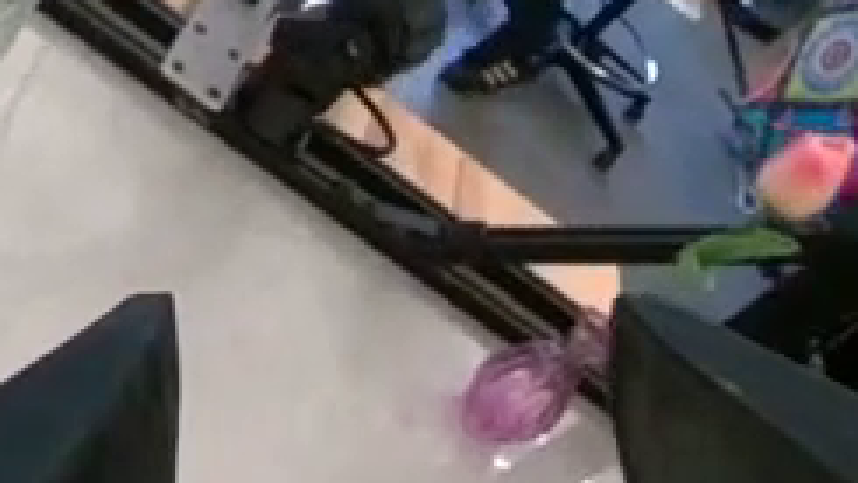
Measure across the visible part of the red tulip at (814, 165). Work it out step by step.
Real size ≈ 4.6 cm
Endpoints: (770, 210), (842, 138)
Size in pixels = √((842 - 770)² + (210 - 138)²) = 102 px
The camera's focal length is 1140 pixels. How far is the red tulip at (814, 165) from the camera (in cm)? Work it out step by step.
Distance = focal length × real size / size in pixels = 1140 × 4.6 / 102 = 51.4 cm
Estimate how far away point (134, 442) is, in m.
0.09
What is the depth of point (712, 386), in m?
0.08
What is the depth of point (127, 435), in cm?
8.3
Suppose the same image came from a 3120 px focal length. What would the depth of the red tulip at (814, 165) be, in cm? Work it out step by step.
Distance = focal length × real size / size in pixels = 3120 × 4.6 / 102 = 140.7 cm
